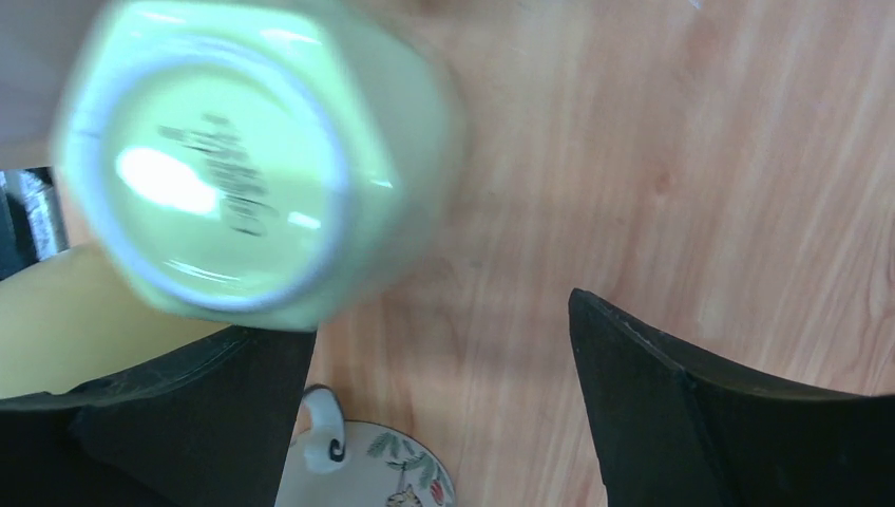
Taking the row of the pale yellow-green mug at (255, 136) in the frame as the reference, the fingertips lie below it.
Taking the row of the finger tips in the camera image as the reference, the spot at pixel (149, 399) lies below it.
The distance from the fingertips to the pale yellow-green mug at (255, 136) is 0.09m.
